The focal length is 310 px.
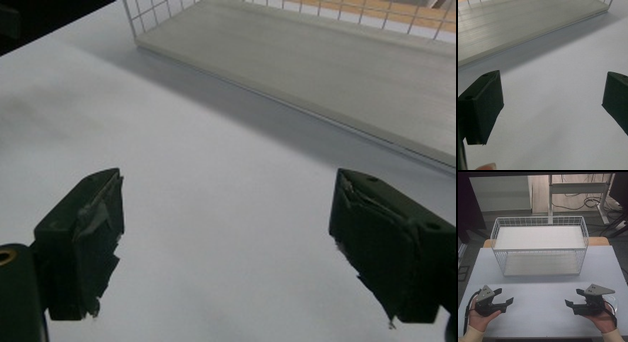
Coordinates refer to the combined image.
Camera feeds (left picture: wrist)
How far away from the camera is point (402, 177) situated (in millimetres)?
243

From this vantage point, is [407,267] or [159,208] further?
[159,208]

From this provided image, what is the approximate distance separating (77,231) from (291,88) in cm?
27.4

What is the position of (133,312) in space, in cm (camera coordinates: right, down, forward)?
(-6.2, 9.3, 19.7)

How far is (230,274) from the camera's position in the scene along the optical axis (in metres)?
0.209

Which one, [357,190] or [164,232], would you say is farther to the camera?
[164,232]

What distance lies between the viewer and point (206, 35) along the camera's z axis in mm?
387

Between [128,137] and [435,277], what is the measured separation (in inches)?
10.82

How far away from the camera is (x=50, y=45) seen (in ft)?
1.423

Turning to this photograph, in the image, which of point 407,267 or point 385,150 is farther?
point 385,150

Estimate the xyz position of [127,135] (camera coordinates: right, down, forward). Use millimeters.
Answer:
(-100, -35, 301)

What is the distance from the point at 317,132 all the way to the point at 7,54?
0.451 meters

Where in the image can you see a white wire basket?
(144, 24)

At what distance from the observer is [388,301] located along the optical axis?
0.079m

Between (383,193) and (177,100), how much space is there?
274 millimetres

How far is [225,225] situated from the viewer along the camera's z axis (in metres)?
0.231

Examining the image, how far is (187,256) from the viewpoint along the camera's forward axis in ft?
0.716

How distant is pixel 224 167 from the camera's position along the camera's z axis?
267 millimetres
